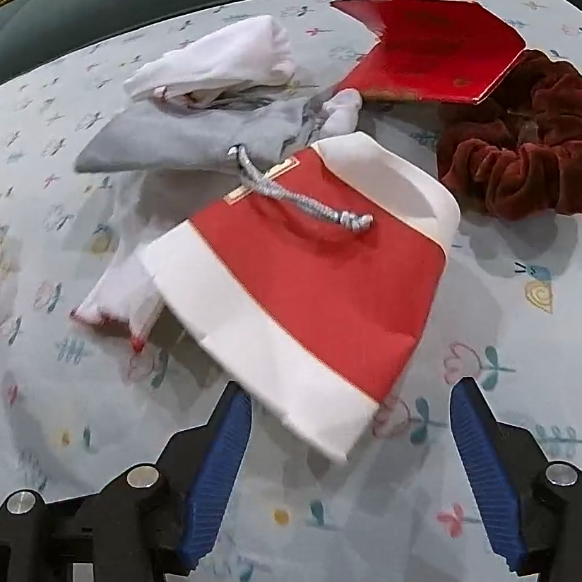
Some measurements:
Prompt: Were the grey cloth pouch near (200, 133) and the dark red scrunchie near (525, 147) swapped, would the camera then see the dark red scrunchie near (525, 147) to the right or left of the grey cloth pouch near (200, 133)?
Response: Left.

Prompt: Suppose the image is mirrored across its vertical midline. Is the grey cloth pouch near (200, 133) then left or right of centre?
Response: Right.

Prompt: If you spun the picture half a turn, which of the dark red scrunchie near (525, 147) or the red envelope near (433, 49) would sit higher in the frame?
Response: The dark red scrunchie.

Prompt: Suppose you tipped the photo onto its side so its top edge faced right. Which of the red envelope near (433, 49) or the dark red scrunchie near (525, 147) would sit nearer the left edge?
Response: The dark red scrunchie.

